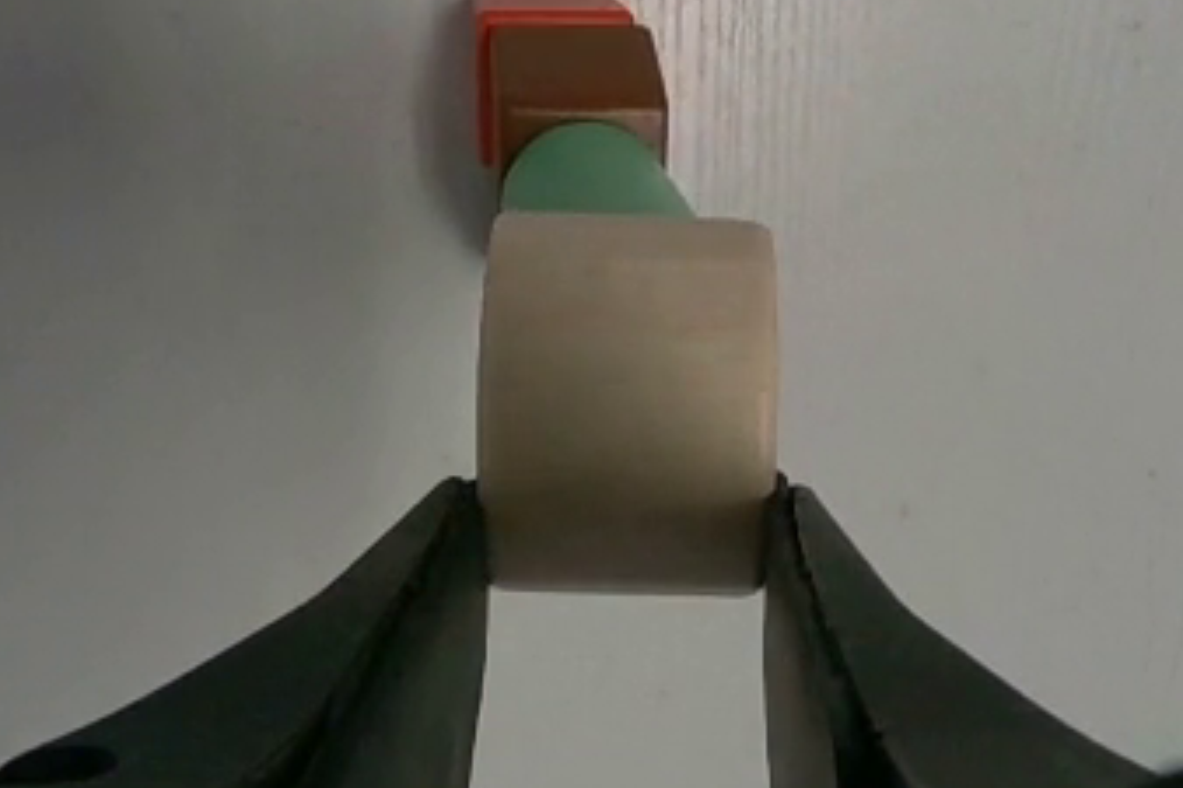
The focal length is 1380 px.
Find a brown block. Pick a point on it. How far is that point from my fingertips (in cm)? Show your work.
Where the fingertips would meet: at (628, 510), depth ~ 14.9 cm
Brown block: at (558, 75), depth ~ 24.2 cm
Ahead = object depth - fingertip depth = 24.2 - 14.9 = 9.3 cm
Right of the fingertips ~ -1.6 cm
Down from the fingertips ~ -6.6 cm
Total distance = sqrt(ahead**2 + right**2 + down**2) = sqrt(9.3**2 + (-1.6)**2 + (-6.6)**2) = 11.5 cm
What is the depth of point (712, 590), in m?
0.142
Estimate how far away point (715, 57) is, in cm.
29.4
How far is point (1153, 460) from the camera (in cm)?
35.6
